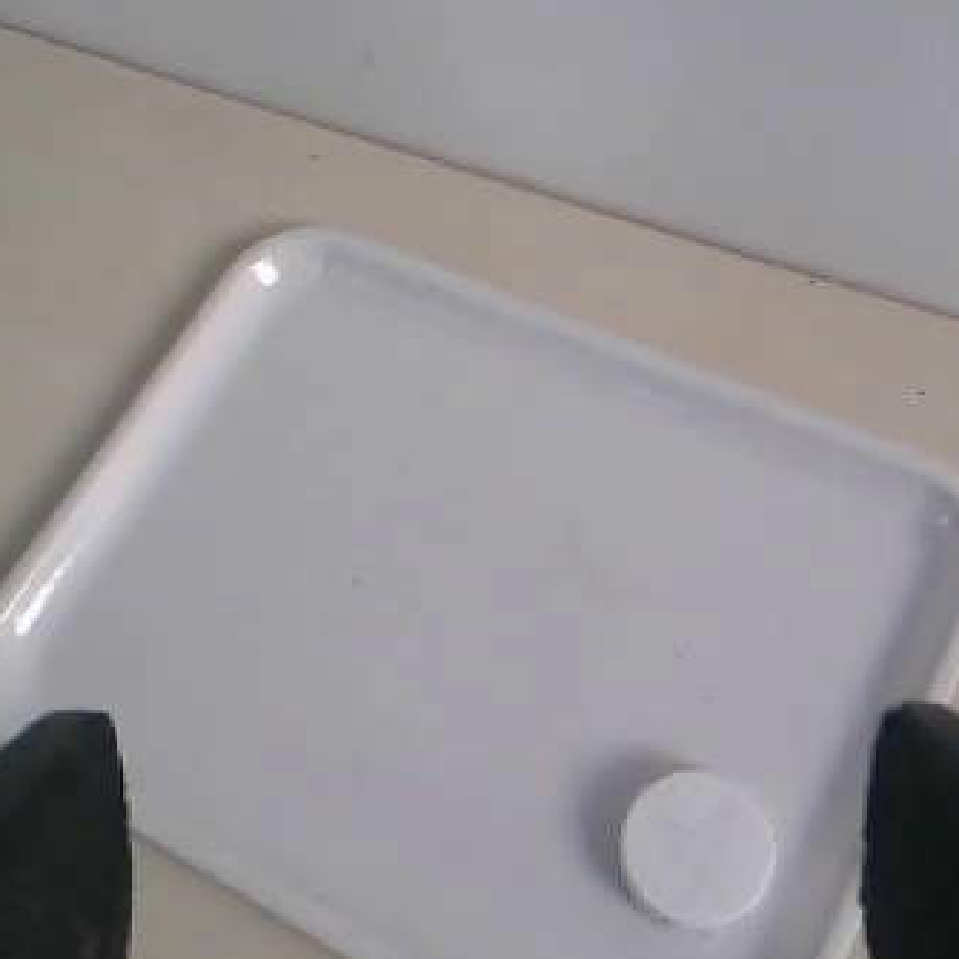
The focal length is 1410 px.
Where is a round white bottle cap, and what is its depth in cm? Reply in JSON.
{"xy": [697, 831], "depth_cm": 37.2}
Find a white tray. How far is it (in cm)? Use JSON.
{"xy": [422, 562], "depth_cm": 42.6}
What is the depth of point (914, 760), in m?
0.107
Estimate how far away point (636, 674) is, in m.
0.399
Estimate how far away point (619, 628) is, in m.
0.406
